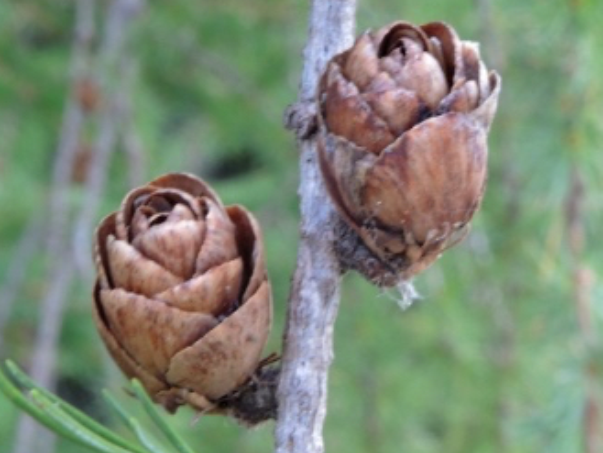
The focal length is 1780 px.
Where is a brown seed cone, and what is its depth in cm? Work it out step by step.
Pixel: (405, 142)
Endpoints: (396, 283), (411, 24)
Size in the image = sqrt((411 - 396)^2 + (283 - 24)^2) = 259 px
Real size ≈ 1.7 cm
Depth = focal length * real size / size in the image = 1780 * 1.7 / 259 = 11.7 cm
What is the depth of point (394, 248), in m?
0.118
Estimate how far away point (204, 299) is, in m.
0.121
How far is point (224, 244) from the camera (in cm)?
12.3
